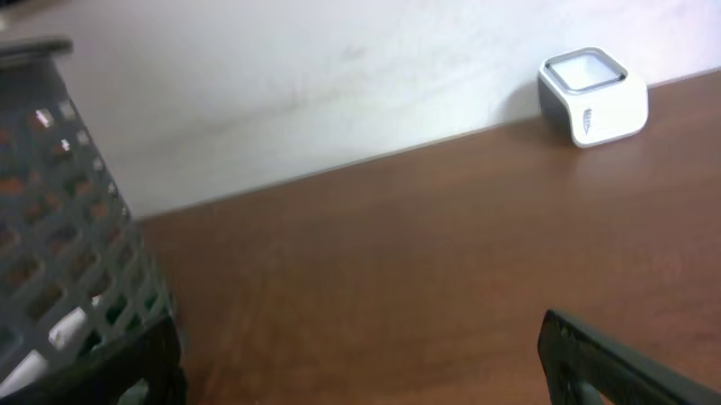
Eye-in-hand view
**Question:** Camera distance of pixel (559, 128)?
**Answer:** about 50.8 centimeters

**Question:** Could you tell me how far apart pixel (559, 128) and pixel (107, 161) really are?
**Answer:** about 76.3 centimeters

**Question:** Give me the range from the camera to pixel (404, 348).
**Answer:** about 29.1 centimeters

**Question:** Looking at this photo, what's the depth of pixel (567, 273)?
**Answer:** about 30.5 centimeters

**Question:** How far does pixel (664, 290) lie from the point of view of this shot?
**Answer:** about 26.6 centimeters

